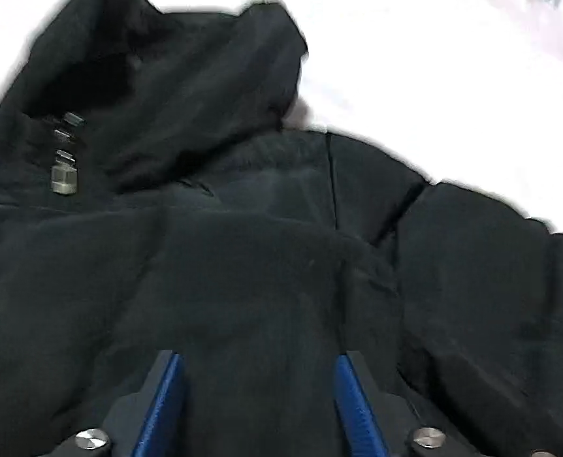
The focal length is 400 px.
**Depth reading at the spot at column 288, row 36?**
24.6 cm.

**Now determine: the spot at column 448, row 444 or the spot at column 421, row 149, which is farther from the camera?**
The spot at column 421, row 149.

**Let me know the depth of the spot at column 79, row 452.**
6.5 cm.

